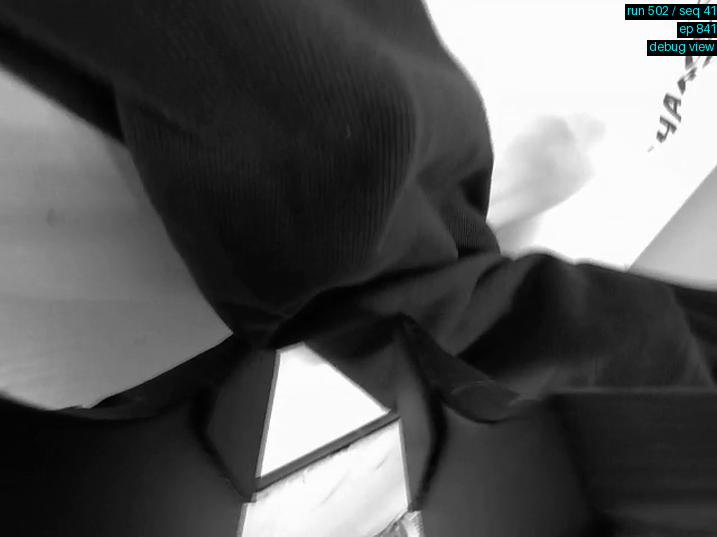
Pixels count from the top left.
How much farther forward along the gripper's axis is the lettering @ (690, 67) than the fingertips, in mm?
175
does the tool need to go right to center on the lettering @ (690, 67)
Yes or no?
Yes
